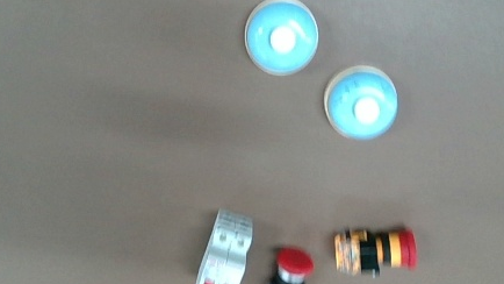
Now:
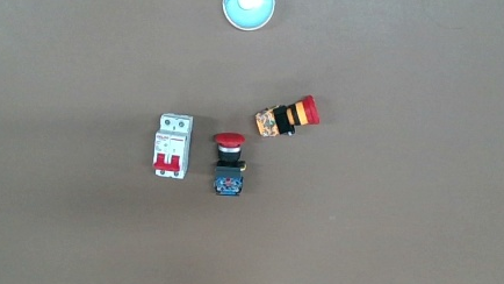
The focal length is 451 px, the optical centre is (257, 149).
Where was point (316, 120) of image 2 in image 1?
[412, 265]
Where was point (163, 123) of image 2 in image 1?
[217, 238]
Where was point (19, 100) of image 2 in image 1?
[29, 157]
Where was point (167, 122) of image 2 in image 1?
[223, 238]
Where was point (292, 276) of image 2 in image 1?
out of view
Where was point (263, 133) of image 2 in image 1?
[341, 266]
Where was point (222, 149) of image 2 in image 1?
[282, 273]
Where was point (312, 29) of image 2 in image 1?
[434, 147]
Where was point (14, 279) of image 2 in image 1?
out of view
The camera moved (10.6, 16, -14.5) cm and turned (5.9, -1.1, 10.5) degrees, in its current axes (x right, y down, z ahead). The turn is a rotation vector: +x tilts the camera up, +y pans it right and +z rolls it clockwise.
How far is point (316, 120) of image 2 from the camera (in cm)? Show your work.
Same point in image 1: (412, 265)
Lens distortion: small
Without the rotation = (412, 265) rotated by (-5.9, 1.1, -10.5) degrees = (450, 284)
Parallax in y = 284 - 120 = 164 px
Pixels from centre = 284 - 149 = 135 px
Depth = (focal length × move down - pixels from centre × move ahead) / parallax = (451 × 16 - 135 × (-14.5)) / 164 = (7216 - (-1957.5)) / 164 = 9173.5 / 164 = 55.9 cm
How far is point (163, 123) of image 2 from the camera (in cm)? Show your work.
Same point in image 1: (217, 238)
Lens distortion: small
Without the rotation = (217, 238) rotated by (-5.9, 1.1, -10.5) degrees = (246, 292)
Parallax in y = 292 - 123 = 169 px
Pixels from centre = 292 - 149 = 143 px
Depth = (focal length × move down - pixels from centre × move ahead) / parallax = (451 × 16 - 143 × (-14.5)) / 169 = (7216 - (-2073.5)) / 169 = 9289.5 / 169 = 55.0 cm
